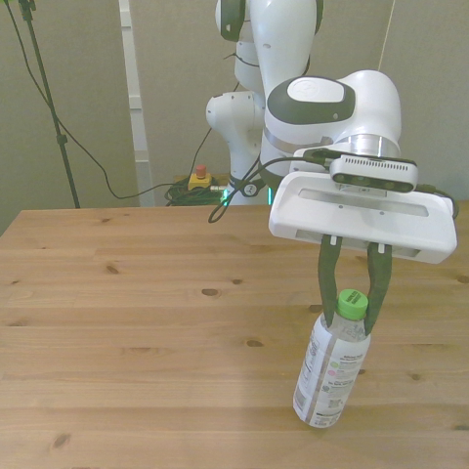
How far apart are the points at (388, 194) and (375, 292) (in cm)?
11.9
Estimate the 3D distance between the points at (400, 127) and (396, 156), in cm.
5.5
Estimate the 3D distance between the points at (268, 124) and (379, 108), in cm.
13.4
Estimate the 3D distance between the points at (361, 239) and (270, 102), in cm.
20.9
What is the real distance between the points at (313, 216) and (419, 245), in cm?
11.2
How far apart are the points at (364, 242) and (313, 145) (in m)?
0.146
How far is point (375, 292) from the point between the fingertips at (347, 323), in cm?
4.3
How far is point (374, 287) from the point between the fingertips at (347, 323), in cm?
4.7
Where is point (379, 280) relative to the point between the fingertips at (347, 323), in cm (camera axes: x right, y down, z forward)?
3.6, -4.3, 0.6
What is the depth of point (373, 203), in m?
0.433
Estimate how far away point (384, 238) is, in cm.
40.9
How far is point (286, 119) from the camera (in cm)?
47.5
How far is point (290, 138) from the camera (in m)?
0.489
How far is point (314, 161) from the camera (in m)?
0.451
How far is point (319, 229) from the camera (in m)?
0.426
